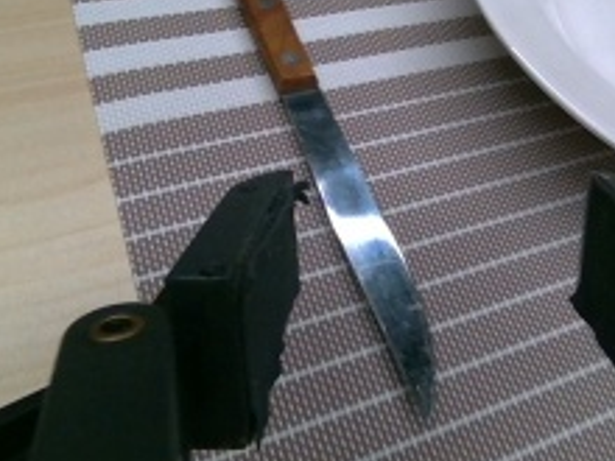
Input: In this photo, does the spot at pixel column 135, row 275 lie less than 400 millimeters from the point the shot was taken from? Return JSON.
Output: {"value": true}
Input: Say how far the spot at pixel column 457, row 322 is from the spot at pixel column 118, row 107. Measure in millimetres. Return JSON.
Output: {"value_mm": 124}
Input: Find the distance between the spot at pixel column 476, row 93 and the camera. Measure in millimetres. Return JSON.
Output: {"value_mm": 209}
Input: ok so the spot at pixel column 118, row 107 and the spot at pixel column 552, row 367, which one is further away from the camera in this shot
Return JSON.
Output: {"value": "spot at pixel column 118, row 107"}
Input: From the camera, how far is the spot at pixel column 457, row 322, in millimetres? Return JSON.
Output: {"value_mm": 171}
